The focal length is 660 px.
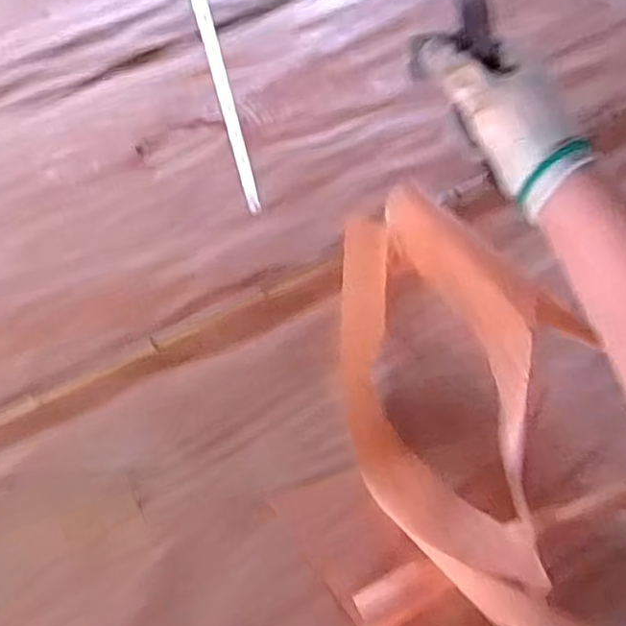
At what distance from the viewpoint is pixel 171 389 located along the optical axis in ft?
2.712

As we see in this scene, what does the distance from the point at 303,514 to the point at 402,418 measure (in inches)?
6.76

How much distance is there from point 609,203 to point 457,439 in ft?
1.366

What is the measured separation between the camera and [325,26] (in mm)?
1306

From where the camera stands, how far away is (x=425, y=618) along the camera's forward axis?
0.624m

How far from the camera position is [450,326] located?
825 millimetres

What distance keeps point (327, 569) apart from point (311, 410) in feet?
0.607

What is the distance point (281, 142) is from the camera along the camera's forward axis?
1.079 m

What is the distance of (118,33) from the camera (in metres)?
2.117

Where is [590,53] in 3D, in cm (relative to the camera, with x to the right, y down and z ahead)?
(43.5, -40.4, 105.9)

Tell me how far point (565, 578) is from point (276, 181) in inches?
26.47

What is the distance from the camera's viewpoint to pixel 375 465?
2.364 feet

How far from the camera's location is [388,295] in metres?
0.897

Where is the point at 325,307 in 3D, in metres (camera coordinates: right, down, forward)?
(0.016, -0.006, 0.855)

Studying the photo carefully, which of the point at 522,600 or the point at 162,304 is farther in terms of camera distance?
the point at 162,304

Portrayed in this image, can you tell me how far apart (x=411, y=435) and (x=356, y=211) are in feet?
1.096

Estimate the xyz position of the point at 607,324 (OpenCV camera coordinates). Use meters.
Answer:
(0.189, 0.007, 0.420)

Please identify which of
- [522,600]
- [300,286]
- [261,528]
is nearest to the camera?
[522,600]

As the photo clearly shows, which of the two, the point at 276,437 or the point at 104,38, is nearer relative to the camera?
the point at 276,437

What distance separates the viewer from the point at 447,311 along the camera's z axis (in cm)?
83.5

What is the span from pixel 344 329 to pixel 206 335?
0.620 ft

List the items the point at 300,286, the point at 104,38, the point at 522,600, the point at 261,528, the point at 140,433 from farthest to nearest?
the point at 104,38 → the point at 300,286 → the point at 140,433 → the point at 261,528 → the point at 522,600

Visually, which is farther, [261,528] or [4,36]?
[4,36]
